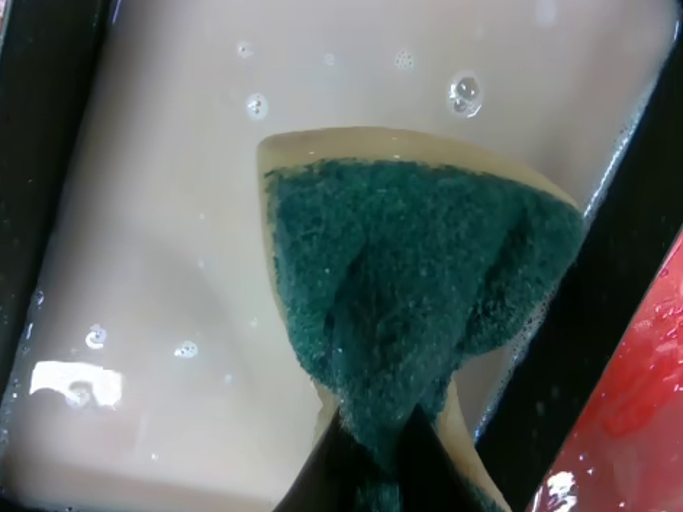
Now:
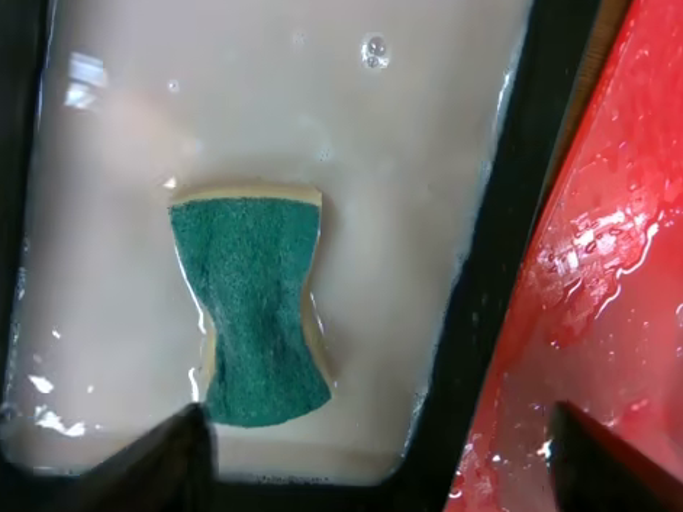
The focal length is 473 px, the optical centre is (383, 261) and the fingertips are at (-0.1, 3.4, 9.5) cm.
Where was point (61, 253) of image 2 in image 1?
[88, 264]
